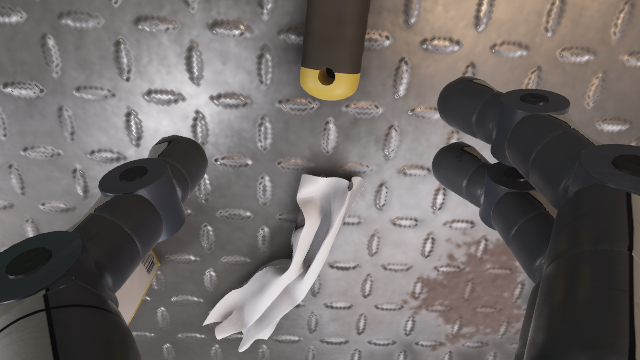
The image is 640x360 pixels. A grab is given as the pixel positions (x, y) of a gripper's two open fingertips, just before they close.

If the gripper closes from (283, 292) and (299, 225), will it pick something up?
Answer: No

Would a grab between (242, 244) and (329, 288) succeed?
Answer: Yes

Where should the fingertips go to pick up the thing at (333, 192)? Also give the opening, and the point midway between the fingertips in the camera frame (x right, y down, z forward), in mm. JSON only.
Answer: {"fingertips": [[253, 248], [321, 281]], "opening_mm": 57, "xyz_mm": [-23, 62, 275]}

